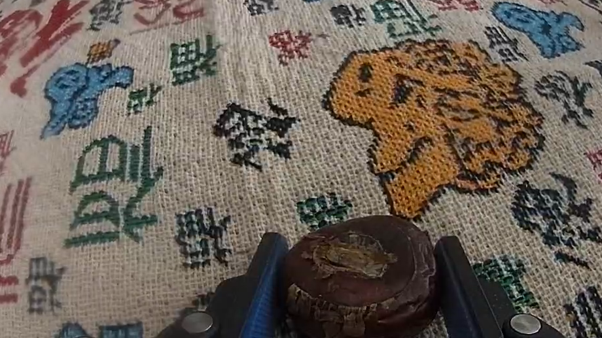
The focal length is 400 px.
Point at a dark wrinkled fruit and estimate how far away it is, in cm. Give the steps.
Location: (357, 285)
Opposite edges: (282, 293), (436, 274)
Size in pixels = √((436 - 282)² + (293 - 274)²) = 155 px
Physical size ≈ 4.0 cm
Depth = focal length × physical size / size in pixels = 400 × 4.0 / 155 = 10.3 cm
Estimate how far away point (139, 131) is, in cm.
15.8
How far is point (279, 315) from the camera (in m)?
0.105
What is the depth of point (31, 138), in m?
0.154
